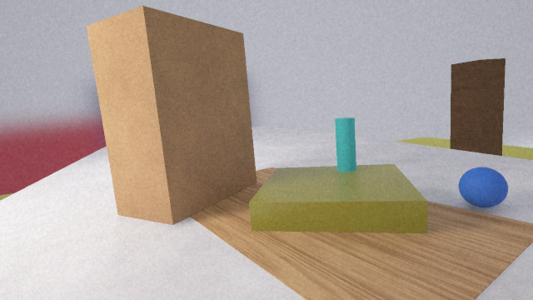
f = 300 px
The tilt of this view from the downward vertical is 81°.
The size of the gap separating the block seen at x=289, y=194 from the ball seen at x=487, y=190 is 1.9 in.
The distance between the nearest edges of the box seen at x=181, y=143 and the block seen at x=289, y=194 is 1.8 in.
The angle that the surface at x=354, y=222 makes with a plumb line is 0°.
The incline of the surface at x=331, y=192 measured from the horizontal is 0°.
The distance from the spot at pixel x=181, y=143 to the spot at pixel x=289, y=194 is 5.1 in.
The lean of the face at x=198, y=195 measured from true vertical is 0°.
